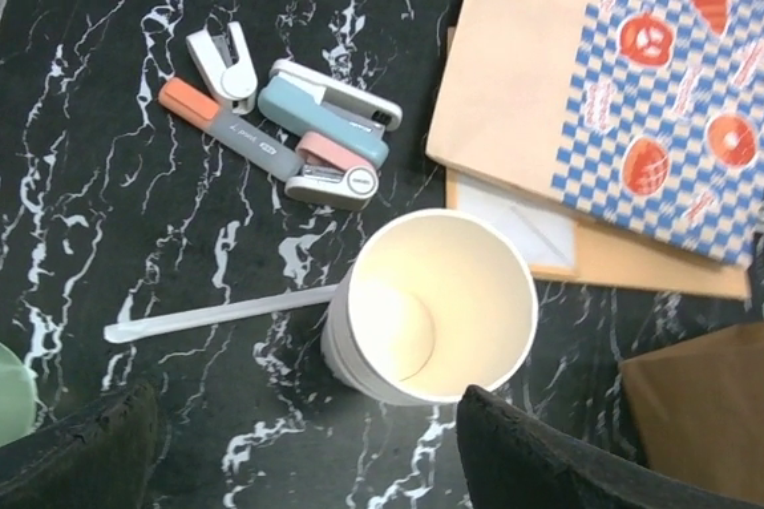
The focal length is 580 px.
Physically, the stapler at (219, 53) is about 0.058 m in length.
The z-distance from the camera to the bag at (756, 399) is 0.343 m.
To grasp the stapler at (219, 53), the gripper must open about 0.037 m.
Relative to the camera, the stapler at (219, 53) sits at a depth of 0.425 m.
